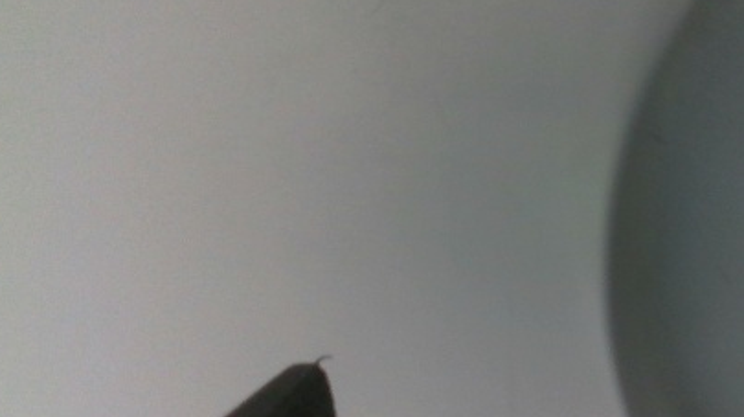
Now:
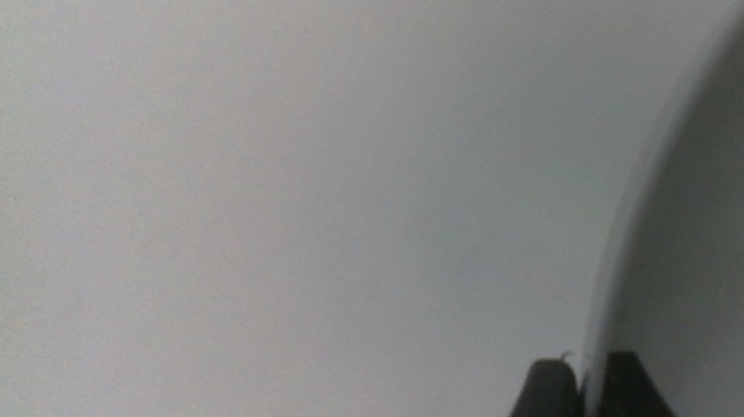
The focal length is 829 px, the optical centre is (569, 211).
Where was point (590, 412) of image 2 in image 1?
on the gripper
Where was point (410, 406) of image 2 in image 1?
out of view
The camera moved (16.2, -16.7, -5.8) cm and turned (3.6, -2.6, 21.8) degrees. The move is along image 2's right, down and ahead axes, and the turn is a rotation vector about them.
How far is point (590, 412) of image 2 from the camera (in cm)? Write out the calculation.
In image 1: it moves with the camera, so can't triangulate
Estimated depth ≈ 11.0 cm
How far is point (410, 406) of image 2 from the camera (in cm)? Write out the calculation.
In image 1: out of view, so can't triangulate
Estimated depth ≈ 24.3 cm
